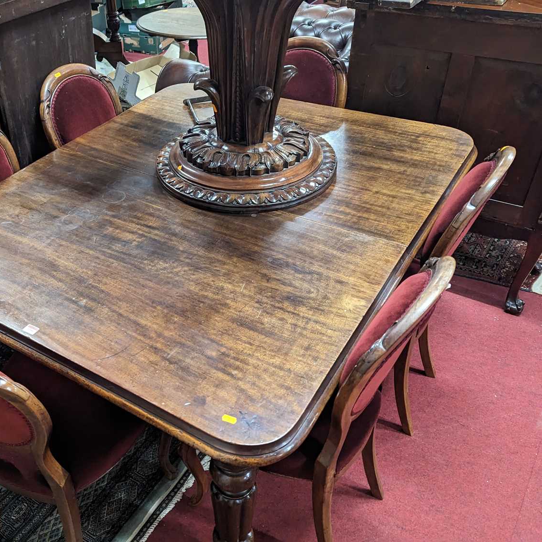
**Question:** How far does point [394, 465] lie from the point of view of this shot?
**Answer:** Around 263 centimetres

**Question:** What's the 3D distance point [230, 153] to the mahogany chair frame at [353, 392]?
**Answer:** Around 94 centimetres

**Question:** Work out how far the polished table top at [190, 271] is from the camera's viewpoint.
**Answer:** Around 213 centimetres

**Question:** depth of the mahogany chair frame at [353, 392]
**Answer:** Around 183 centimetres

